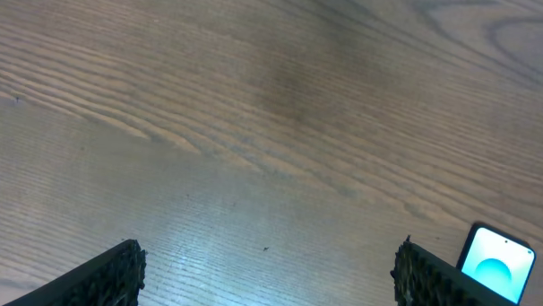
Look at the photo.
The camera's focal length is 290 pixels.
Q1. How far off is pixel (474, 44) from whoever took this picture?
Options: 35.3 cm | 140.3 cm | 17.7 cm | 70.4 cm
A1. 35.3 cm

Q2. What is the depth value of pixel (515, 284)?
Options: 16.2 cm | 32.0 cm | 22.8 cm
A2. 32.0 cm

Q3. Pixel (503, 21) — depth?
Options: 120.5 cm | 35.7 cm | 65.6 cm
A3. 35.7 cm

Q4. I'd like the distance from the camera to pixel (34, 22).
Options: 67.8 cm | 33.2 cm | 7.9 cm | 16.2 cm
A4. 33.2 cm

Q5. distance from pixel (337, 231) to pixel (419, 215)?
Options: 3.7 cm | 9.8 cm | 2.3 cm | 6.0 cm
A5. 9.8 cm

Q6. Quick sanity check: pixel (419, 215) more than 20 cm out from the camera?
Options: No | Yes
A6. Yes

